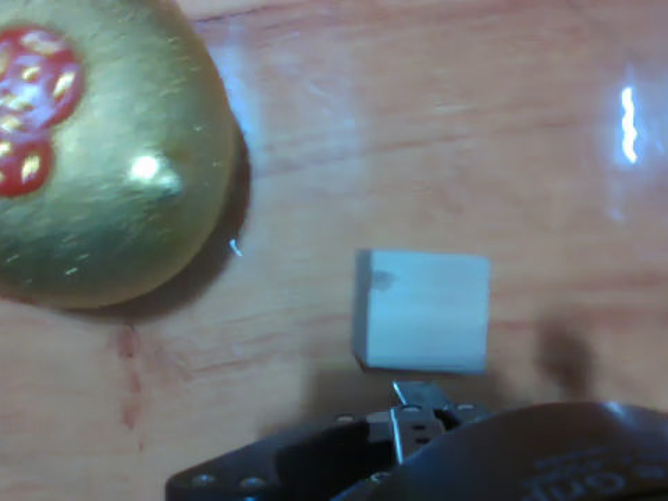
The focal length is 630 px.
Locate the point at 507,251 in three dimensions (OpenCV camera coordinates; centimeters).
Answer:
(8.6, 0.0, 31.5)

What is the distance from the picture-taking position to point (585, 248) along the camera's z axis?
1.041 feet

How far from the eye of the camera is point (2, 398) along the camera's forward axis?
29.8cm

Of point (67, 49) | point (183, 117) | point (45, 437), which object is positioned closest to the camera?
point (67, 49)

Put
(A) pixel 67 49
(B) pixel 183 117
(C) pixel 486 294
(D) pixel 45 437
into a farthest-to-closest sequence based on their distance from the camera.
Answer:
(D) pixel 45 437, (C) pixel 486 294, (B) pixel 183 117, (A) pixel 67 49

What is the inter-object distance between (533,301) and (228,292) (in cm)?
15.0

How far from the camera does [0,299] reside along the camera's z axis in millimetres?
300

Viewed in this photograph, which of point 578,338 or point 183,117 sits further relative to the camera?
point 578,338

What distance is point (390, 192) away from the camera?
0.31 m

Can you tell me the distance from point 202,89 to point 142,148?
3.5 cm

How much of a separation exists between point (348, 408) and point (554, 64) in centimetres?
20.0

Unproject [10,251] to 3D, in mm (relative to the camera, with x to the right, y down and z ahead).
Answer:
(-105, 0, 200)

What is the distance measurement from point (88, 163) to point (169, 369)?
14.0 cm

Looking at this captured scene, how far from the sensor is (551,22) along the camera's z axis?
0.32m

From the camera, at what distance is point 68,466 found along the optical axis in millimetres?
299

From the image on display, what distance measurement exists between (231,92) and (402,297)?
0.14m

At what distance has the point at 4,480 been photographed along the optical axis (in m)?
0.30

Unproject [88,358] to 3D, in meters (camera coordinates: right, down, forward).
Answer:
(-0.119, 0.052, 0.301)

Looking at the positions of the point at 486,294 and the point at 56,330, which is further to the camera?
the point at 56,330

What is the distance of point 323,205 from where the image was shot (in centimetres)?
31.1

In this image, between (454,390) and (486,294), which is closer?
(486,294)

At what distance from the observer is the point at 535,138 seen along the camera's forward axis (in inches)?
12.57
